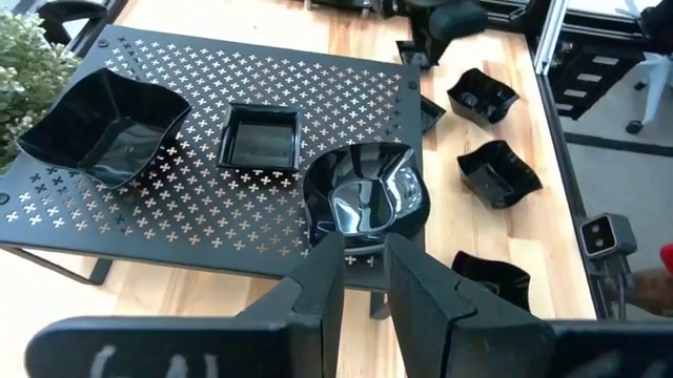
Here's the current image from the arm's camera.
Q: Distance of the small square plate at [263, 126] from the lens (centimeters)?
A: 28.5 cm
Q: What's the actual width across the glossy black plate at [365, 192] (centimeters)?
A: 8.7 cm
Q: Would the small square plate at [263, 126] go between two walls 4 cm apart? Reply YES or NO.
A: NO
